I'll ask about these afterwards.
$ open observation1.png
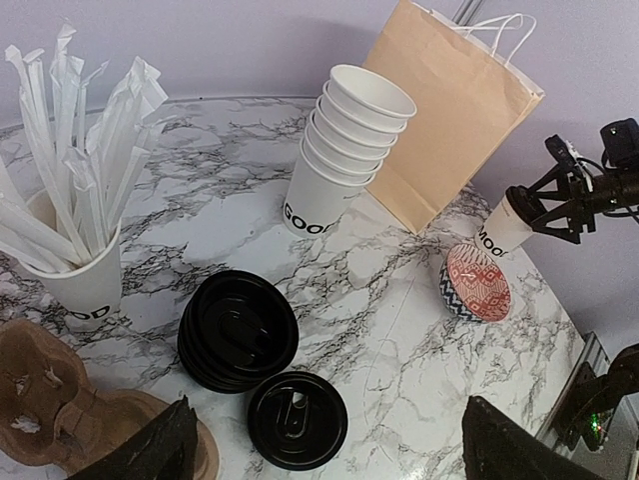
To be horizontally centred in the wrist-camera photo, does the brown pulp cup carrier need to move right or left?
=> Right.
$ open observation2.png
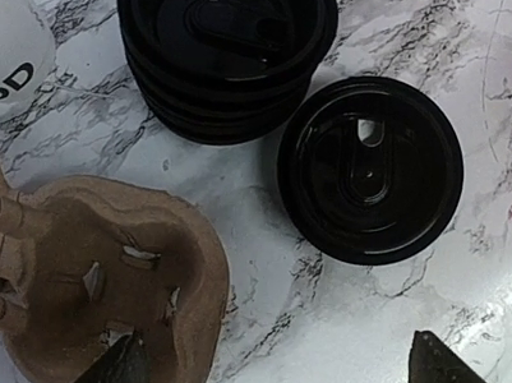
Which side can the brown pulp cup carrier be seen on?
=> Left.
